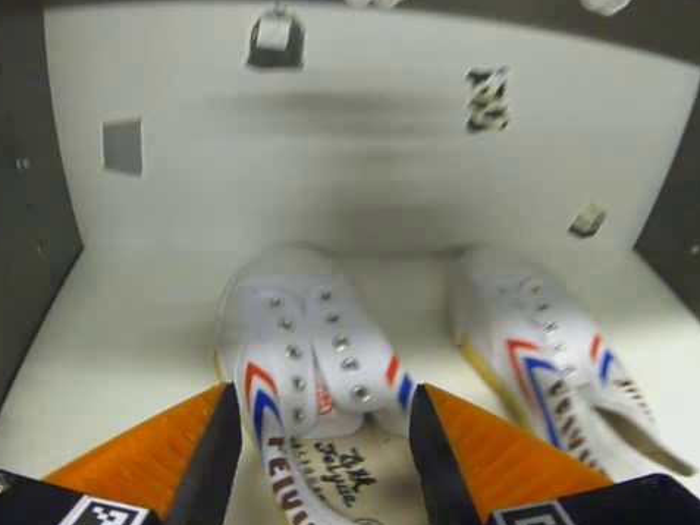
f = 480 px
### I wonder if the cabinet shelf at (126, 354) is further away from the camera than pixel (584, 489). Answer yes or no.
yes

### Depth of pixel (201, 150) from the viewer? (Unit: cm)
26

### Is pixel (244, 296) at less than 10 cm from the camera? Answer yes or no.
no

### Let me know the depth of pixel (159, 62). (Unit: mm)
220

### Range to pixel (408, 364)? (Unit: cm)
26

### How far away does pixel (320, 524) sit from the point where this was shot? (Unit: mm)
138

